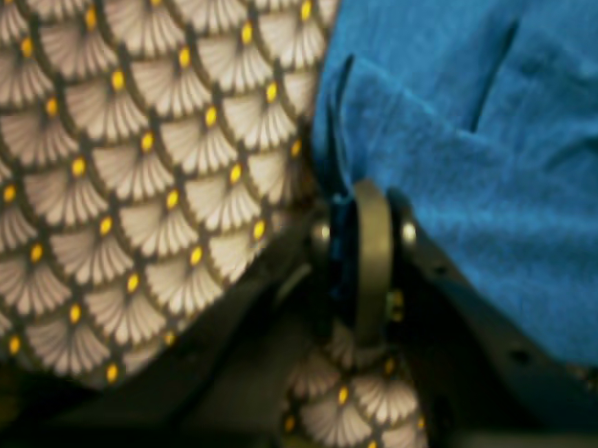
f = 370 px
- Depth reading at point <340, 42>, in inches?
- 6.2 inches
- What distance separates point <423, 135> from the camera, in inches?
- 5.7 inches
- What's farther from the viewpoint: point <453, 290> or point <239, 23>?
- point <239, 23>
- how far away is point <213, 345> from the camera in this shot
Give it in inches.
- 2.6 inches
